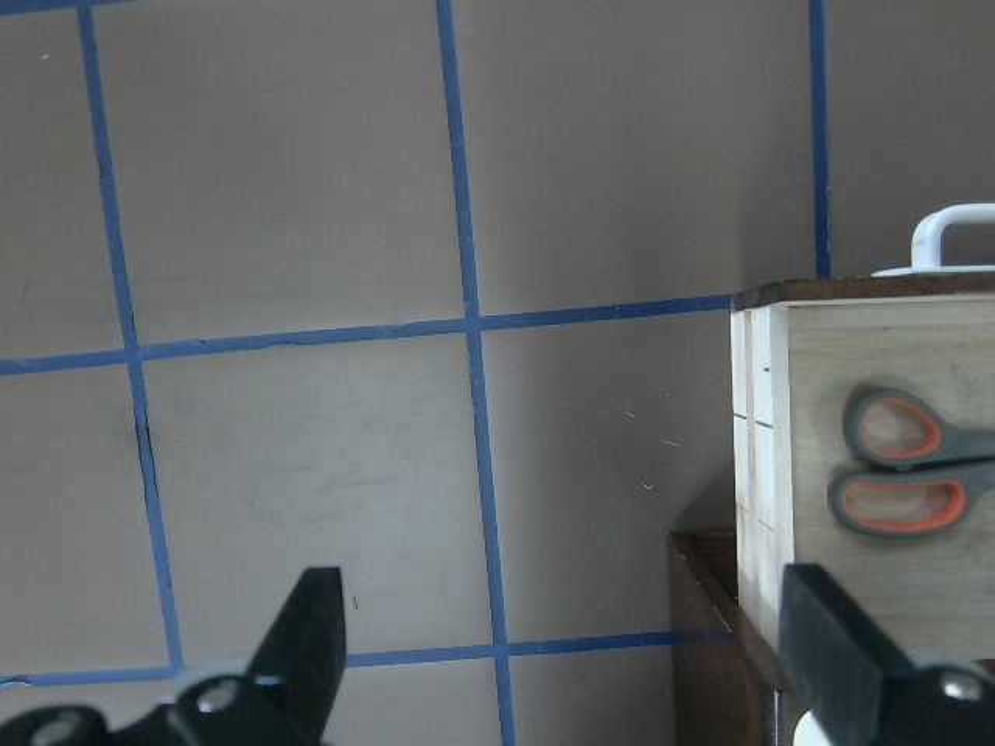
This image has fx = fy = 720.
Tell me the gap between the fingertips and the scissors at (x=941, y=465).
Roughly 291 mm
